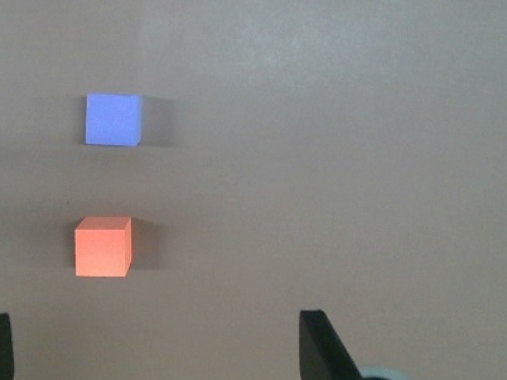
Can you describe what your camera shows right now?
I see two small blocks, one blue and one orange-red, resting on a plain grey surface on the left side of the view. Dark parts of my gripper show along the bottom edge, with a bit of something pale blue-green beside the one on the right. The rest of the surface is empty.
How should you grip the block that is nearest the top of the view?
Gently, by two opposite sides
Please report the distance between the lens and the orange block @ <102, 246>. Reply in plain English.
The orange block @ <102, 246> has a depth from the camera of 0.600 m.
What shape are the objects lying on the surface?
They are shaped like small cubes.
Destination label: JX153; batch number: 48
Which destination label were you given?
JX153
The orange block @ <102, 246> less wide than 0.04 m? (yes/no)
no
